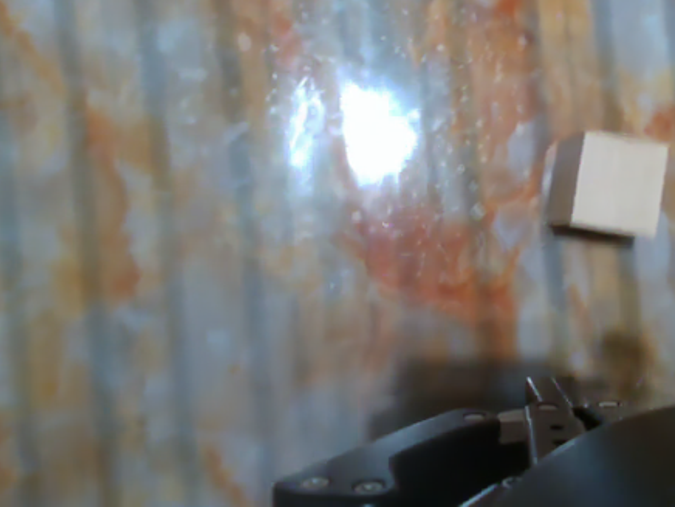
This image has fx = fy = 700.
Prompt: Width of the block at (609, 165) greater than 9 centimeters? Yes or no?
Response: no

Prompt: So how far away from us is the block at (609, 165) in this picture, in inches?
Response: 15.0

